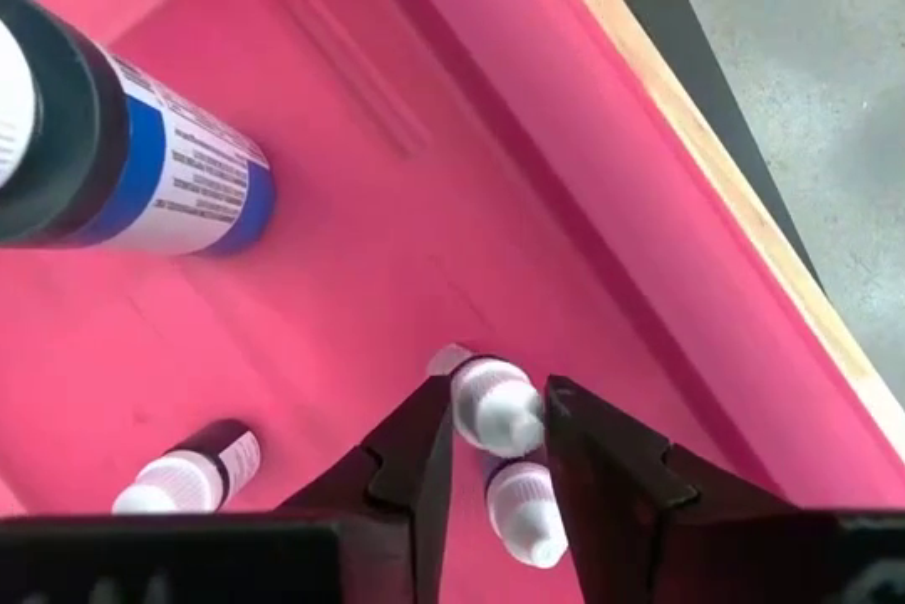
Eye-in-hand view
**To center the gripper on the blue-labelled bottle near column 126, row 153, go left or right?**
left

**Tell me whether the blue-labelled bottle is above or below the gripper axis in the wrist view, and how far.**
1.9 inches up

